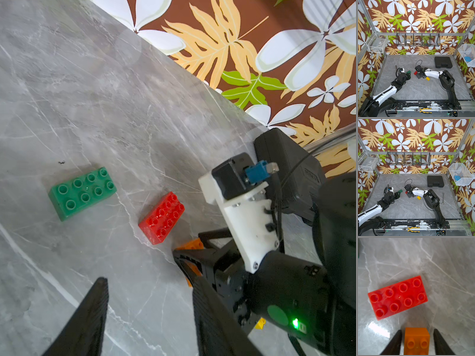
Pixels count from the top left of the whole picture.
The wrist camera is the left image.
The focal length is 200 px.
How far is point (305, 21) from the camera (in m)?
0.420
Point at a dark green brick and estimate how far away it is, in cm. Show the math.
Location: (82, 192)
Edges: (54, 206), (109, 176)
Apparent size = sqrt((109 - 54)^2 + (206 - 176)^2) = 63 px
True size: about 6.6 cm
Depth = focal length * true size / apparent size = 200 * 6.6 / 63 = 21.0 cm
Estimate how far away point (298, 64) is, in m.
0.497
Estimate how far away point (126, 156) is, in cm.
28.5
